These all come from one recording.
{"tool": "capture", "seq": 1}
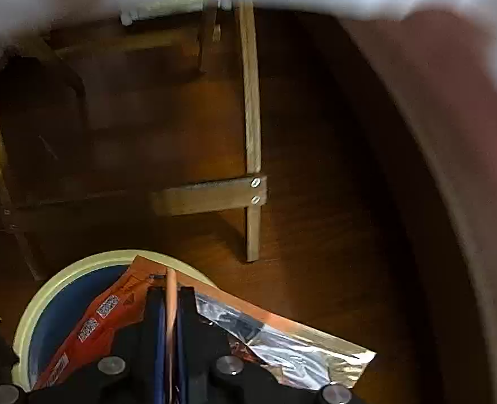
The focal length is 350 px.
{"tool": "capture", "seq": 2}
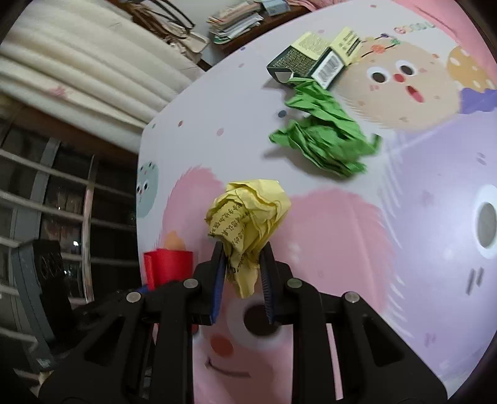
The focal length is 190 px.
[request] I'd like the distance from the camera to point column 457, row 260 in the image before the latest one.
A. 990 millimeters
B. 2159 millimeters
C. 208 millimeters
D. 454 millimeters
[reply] D
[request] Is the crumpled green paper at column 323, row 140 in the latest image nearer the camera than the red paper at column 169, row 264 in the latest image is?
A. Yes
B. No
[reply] A
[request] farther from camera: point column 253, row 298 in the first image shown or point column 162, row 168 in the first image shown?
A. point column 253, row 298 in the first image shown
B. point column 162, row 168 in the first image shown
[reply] B
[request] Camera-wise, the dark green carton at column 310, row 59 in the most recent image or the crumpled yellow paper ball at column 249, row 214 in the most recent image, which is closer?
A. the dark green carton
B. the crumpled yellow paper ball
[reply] B
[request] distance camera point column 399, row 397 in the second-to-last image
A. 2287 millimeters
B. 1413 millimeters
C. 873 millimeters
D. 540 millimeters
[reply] D
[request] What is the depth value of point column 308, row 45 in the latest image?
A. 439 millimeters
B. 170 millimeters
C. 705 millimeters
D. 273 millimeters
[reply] B
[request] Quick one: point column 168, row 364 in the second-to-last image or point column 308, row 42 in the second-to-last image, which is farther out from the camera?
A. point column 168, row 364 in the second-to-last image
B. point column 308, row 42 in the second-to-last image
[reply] B
